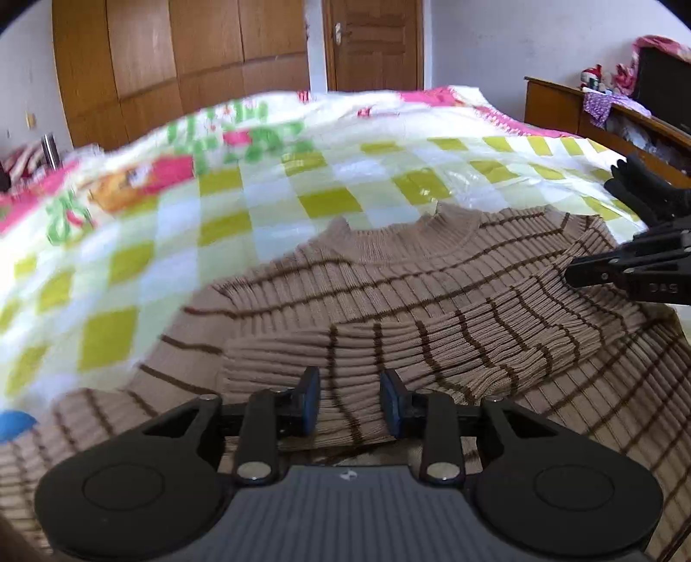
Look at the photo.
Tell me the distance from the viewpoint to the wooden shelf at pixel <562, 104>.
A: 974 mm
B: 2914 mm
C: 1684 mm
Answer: A
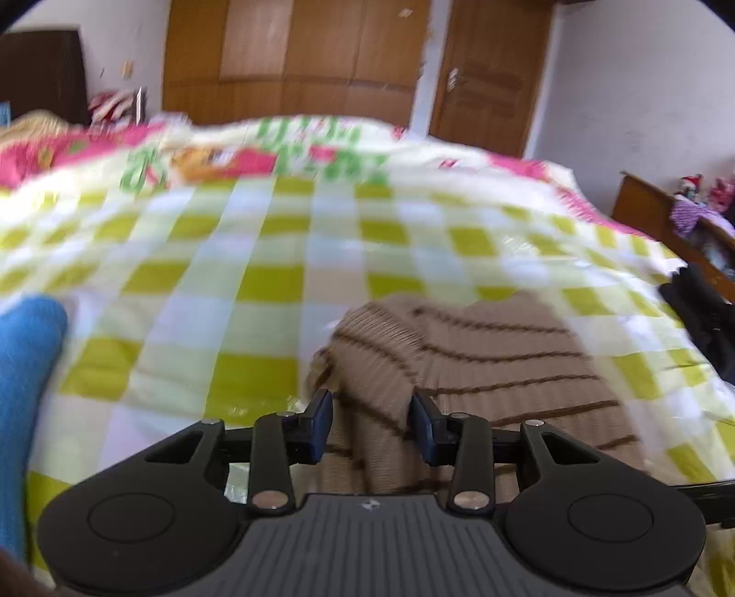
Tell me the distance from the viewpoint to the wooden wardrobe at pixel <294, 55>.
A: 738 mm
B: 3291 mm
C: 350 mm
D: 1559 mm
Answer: D
